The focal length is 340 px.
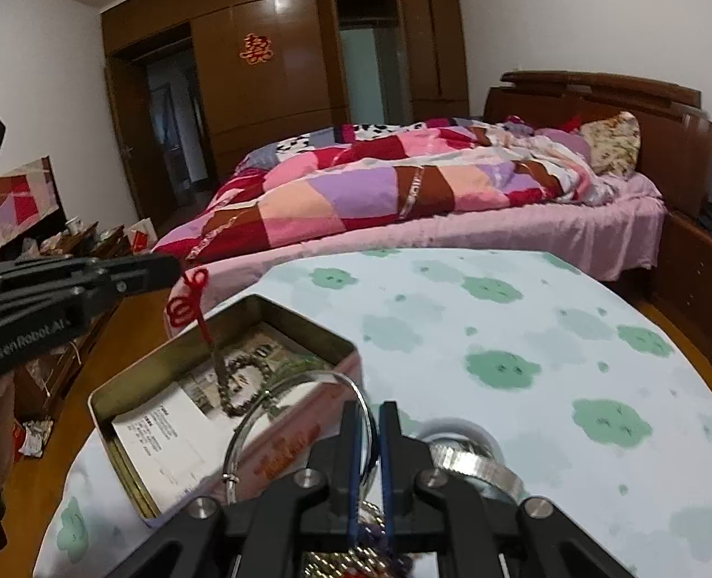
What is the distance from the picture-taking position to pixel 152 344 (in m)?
1.426

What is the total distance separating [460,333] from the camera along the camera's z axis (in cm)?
31.5

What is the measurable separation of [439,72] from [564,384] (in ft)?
11.830

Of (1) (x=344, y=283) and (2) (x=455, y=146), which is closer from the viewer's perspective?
(1) (x=344, y=283)

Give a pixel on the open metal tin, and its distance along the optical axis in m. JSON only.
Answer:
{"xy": [114, 391], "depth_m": 0.236}

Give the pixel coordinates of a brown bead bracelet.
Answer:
(243, 385)

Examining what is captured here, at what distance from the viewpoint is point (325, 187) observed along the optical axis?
963mm

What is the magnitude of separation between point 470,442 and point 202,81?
352.5 centimetres

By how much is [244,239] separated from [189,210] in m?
3.228

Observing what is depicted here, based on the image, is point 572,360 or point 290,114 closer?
point 572,360

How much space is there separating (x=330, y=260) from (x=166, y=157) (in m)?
4.269

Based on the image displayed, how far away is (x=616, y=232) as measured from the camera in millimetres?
1006

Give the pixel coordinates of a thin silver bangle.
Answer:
(287,419)

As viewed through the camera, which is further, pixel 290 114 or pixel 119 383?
pixel 290 114

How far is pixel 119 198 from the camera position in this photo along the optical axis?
8.395ft

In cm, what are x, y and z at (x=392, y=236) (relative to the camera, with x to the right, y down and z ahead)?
(9.9, -14.7, 93.2)

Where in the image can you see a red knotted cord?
[185,307]

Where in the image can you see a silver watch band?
[482,466]

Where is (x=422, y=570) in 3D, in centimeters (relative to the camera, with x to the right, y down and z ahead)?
(3.7, 15.7, 14.2)

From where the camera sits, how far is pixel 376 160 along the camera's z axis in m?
1.157

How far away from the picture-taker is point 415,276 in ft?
1.341

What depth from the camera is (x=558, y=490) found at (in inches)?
6.48
